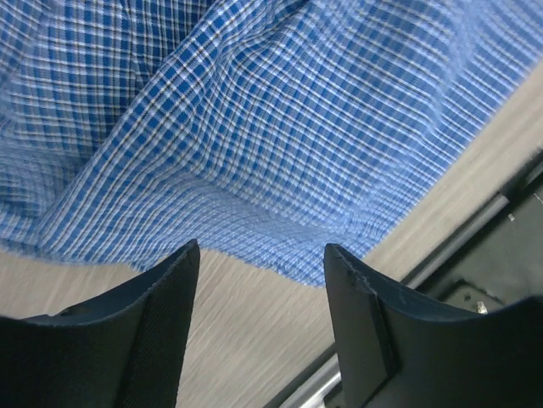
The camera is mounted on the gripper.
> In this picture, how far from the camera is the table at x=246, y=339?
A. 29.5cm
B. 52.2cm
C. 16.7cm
A
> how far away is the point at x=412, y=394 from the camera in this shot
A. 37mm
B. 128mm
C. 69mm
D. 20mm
C
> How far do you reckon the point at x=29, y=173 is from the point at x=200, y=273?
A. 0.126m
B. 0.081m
A
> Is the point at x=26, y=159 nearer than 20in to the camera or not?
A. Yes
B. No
A
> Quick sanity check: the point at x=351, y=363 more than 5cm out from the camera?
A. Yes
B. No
A
